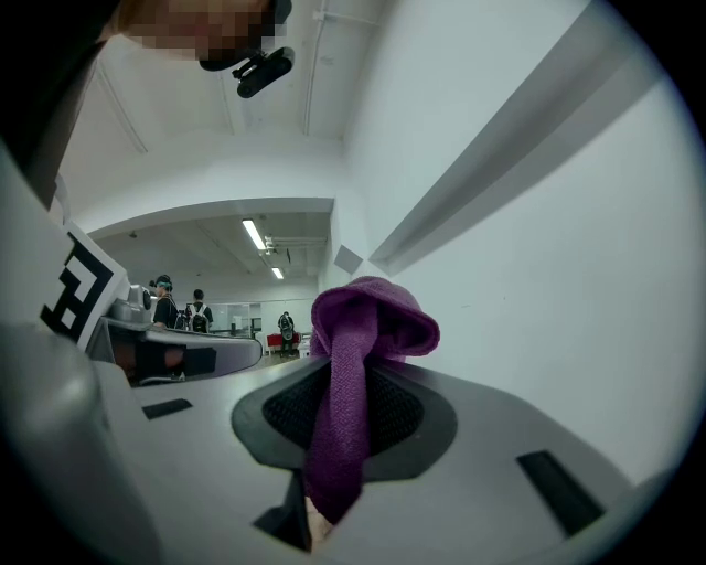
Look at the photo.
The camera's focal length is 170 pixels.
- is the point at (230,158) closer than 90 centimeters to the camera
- No.
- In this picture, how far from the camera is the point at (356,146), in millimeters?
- 1273 millimeters.
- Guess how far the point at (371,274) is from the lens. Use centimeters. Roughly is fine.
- 122 centimeters.
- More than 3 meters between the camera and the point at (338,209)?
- No.
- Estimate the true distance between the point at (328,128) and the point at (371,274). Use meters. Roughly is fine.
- 1.80 meters.
